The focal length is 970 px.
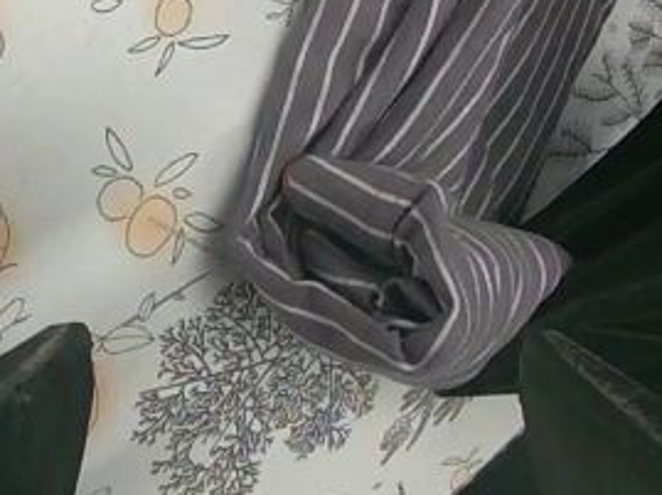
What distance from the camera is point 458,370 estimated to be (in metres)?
0.20

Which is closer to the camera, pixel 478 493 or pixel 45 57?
pixel 45 57

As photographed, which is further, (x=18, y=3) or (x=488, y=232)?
(x=488, y=232)

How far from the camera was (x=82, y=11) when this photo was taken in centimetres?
16.8

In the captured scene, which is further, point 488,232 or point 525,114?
point 525,114

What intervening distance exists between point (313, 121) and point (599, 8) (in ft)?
0.35

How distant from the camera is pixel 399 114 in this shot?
0.22 m

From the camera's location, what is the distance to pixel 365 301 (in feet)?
0.63

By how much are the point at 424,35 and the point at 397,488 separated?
5.33 inches

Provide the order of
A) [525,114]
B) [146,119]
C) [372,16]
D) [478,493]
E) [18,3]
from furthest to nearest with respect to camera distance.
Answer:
[478,493] > [525,114] > [372,16] > [146,119] > [18,3]

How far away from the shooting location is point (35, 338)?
0.444ft

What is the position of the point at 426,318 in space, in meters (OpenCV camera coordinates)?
(0.019, 0.014, 0.188)

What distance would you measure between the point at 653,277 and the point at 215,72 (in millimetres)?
105

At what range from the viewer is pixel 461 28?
22.3 centimetres

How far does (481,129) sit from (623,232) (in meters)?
0.04

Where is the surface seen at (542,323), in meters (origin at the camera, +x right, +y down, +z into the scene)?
(0.049, 0.018, 0.224)

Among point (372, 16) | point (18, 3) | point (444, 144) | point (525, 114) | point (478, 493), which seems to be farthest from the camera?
point (478, 493)

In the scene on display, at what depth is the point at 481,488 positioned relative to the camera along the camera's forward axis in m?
0.32

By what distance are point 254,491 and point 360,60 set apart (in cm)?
10.8

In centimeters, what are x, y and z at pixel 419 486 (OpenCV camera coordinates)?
(2.6, 7.1, 29.0)

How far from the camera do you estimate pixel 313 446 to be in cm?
25.0

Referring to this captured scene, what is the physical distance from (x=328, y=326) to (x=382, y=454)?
0.09m

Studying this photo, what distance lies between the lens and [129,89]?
0.590 feet
